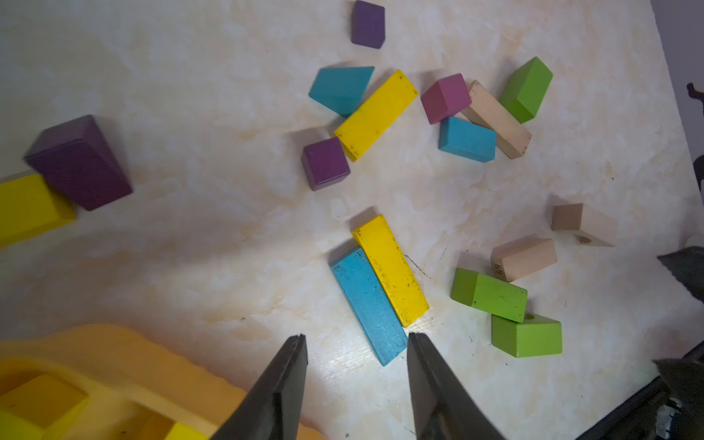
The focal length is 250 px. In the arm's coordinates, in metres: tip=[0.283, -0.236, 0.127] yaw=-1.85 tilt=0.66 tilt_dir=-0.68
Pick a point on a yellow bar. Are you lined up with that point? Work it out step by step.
Yellow bar: at (375, 239)
Going straight down, the gripper lands at: (314, 293)
Gap right in the image ≈ 0.049 m
Gap up in the image ≈ 0.042 m
Image right, in the arm's axes = (cos(yaw), sin(yaw)) = (cos(-1.85), sin(-1.85)) = (-0.276, -0.961)
Image up, in the arm's axes = (-sin(yaw), cos(yaw)) = (0.961, -0.276)
Move = gap right * image right + gap up * image up = 0.049 * (-0.276, -0.961) + 0.042 * (0.961, -0.276) = (0.027, -0.059) m
Goal = tip + move = (0.283, -0.236) + (0.027, -0.059) = (0.310, -0.295) m
Length of the move = sqrt(0.027^2 + (-0.059)^2) = 0.065 m
Lined up (within 0.02 m)? 0.065 >= 0.02, so no
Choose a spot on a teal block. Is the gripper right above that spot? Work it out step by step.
Teal block: at (338, 89)
Going straight down, the gripper lands at: (314, 293)
Gap right in the image ≈ 0.014 m
Gap up in the image ≈ 0.159 m
Image right, in the arm's axes = (cos(yaw), sin(yaw)) = (cos(-1.85), sin(-1.85)) = (-0.276, -0.961)
Image up, in the arm's axes = (-sin(yaw), cos(yaw)) = (0.961, -0.276)
Move = gap right * image right + gap up * image up = 0.014 * (-0.276, -0.961) + 0.159 * (0.961, -0.276) = (0.149, -0.057) m
Goal = tip + move = (0.283, -0.236) + (0.149, -0.057) = (0.432, -0.293) m
Length of the move = sqrt(0.149^2 + (-0.057)^2) = 0.160 m
Lined up (within 0.02 m)? 0.160 >= 0.02, so no
